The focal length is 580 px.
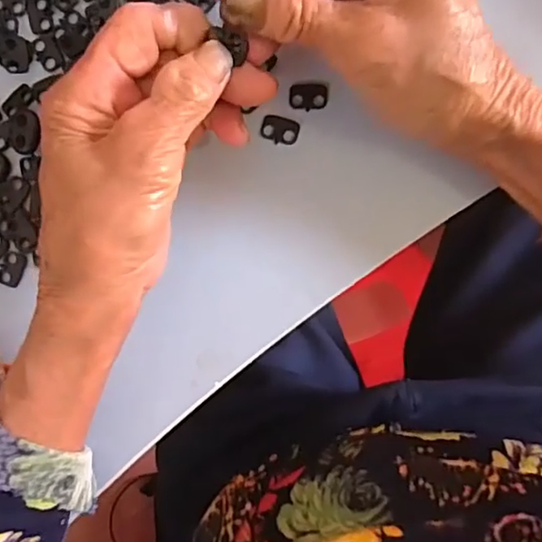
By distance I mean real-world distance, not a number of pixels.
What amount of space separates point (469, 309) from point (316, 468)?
0.202m

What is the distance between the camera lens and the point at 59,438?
9.37 inches

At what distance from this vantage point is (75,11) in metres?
0.281

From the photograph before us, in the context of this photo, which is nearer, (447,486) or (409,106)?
(409,106)

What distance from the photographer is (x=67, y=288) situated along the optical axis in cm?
21.1

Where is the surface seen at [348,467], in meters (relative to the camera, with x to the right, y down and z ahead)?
(0.046, 0.119, 0.361)

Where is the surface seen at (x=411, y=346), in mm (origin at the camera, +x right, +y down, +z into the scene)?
(119, 65, 513)

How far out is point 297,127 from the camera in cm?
28.6

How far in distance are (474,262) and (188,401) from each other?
286mm

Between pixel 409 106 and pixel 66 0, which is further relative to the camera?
pixel 66 0

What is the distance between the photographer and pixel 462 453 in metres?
0.368

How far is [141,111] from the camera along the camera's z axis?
0.677 ft

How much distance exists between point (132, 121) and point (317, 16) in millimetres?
79

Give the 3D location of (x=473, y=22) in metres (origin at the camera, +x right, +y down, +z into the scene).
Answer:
(0.073, -0.091, 0.218)

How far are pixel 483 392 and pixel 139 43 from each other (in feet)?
1.070

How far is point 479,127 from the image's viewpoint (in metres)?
0.235

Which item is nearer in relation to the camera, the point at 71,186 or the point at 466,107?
the point at 71,186

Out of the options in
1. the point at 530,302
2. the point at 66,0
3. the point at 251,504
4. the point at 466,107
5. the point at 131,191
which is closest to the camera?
the point at 131,191

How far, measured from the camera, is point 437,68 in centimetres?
21.6

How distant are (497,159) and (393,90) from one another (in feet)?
0.196

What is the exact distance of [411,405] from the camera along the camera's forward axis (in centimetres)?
41.9

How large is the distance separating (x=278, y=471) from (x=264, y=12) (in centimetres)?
29.6

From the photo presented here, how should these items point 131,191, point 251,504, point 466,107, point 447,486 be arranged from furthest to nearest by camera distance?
point 251,504, point 447,486, point 466,107, point 131,191
